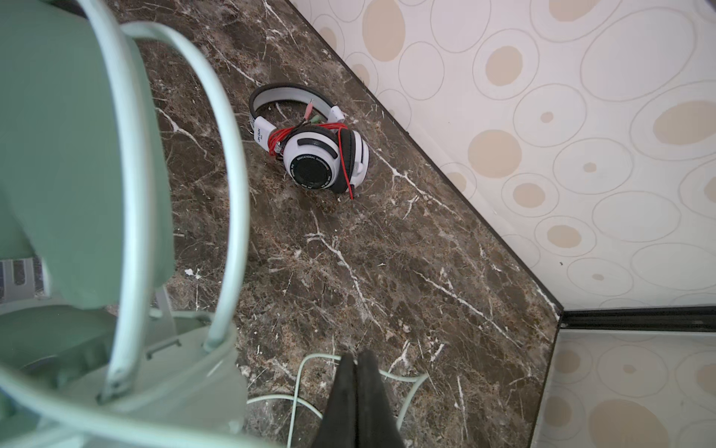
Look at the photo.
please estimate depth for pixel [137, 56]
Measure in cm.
It's about 7.1cm away.
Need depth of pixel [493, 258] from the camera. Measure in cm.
56.5cm.
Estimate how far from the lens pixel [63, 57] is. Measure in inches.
Depth: 3.3in.
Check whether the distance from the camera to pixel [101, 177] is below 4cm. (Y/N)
N
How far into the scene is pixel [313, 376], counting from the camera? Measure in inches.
Somewhere near 14.1in.
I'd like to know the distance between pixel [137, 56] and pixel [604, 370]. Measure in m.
Estimated: 0.790m.
